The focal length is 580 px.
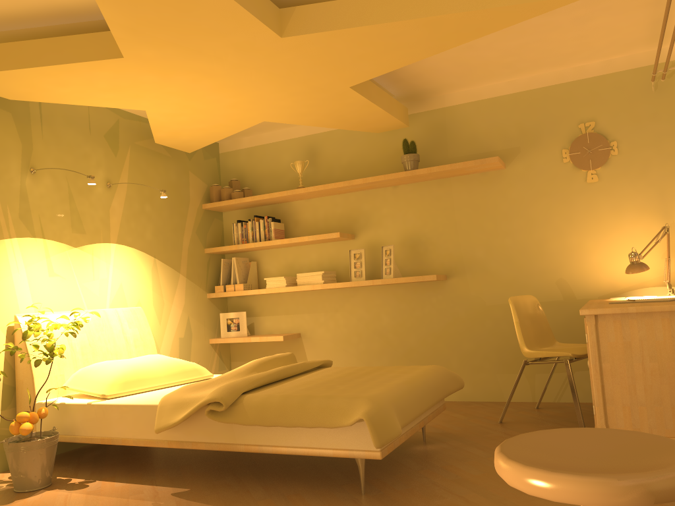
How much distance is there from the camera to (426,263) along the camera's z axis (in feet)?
15.2

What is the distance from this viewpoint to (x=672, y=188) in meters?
3.94

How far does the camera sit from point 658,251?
3.96 metres

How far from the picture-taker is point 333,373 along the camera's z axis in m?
3.36

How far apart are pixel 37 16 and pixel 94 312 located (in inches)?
62.5

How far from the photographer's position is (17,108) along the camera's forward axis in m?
3.65

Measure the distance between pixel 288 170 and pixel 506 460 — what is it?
14.4ft

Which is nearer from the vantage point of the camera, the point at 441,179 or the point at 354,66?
the point at 354,66

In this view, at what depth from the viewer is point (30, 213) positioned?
3.66 metres

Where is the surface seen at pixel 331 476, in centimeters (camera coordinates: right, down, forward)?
(-3, 108, 282)

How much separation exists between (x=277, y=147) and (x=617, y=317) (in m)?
3.39

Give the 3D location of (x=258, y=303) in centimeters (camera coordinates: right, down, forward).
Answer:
(-72, 46, 529)

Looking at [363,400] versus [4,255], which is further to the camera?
[4,255]

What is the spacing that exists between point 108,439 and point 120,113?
250 cm

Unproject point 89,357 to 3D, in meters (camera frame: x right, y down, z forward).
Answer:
(-1.59, 0.67, 3.75)

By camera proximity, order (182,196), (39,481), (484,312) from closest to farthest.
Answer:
1. (39,481)
2. (484,312)
3. (182,196)

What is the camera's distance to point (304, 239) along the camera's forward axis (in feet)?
15.7

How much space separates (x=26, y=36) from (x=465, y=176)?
10.1 ft

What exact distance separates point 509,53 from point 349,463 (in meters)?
2.79

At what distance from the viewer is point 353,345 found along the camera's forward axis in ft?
16.0

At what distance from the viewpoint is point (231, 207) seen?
525 centimetres

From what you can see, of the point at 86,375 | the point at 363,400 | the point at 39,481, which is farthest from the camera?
the point at 86,375

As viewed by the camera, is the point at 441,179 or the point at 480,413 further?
the point at 441,179
